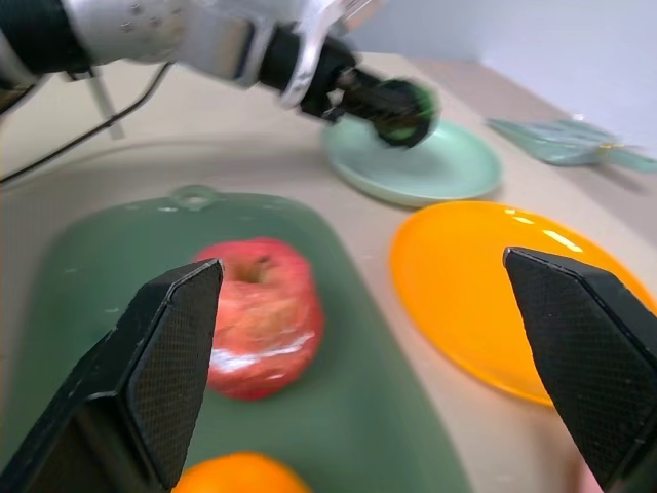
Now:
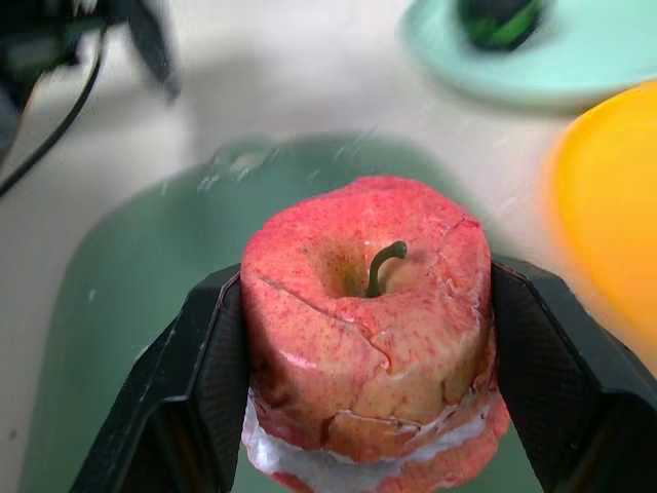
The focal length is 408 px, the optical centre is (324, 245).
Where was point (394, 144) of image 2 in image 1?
[303, 209]
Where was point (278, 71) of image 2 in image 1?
[226, 145]
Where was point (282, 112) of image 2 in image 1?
[227, 174]
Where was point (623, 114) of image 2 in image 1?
[440, 217]
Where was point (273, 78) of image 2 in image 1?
[222, 149]
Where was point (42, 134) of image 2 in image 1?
[20, 148]
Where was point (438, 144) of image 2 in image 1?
[331, 214]
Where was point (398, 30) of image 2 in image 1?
[316, 137]
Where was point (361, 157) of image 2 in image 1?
[280, 213]
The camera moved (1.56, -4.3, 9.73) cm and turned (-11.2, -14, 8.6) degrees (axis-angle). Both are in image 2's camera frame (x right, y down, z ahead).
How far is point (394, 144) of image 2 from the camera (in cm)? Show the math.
Same point in image 1: (303, 209)
Lens distortion: small
Without the rotation = (303, 209) rotated by (11.2, 14, -8.6) degrees = (393, 121)
Parallax in y = 121 − 144 = -23 px
Pixels from centre = 121 − 245 = -124 px
Depth = (focal length × move down − pixels from centre × move ahead) / parallax = (408 × (-4.3) − (-124) × 9.73) / (-23) = (-1754.4 − (-1206.52)) / (-23) = -547.88 / (-23) = 23.8 cm
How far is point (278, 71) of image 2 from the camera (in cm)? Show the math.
Same point in image 1: (226, 145)
Lens distortion: small
Without the rotation = (226, 145) rotated by (11.2, 14, -8.6) degrees = (304, 69)
Parallax in x = 304 − 278 = 26 px
Pixels from centre = 304 − 324 = -20 px
Depth = (focal length × move right − pixels from centre × move ahead) / parallax = (408 × 1.56 − (-20) × 9.73) / 26 = (636.48 − (-194.6)) / 26 = 831.08 / 26 = 32.0 cm
